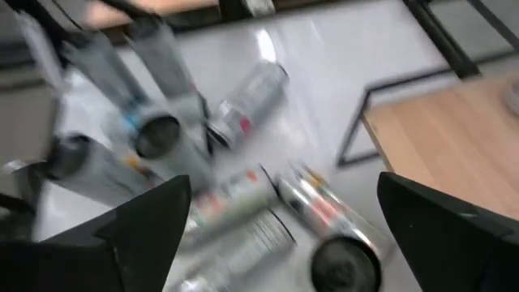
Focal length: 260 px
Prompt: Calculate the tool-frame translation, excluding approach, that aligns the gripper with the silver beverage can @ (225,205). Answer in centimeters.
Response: 5.1 centimeters to the left and 13.2 centimeters down.

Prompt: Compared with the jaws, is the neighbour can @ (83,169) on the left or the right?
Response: Left.

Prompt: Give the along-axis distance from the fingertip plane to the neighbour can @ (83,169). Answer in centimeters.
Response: 13.9 centimeters.

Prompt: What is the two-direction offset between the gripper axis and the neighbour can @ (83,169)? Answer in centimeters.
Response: 18.5 centimeters to the left and 5.8 centimeters down.

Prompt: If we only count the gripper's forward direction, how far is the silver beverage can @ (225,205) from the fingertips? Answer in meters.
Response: 0.186 meters.

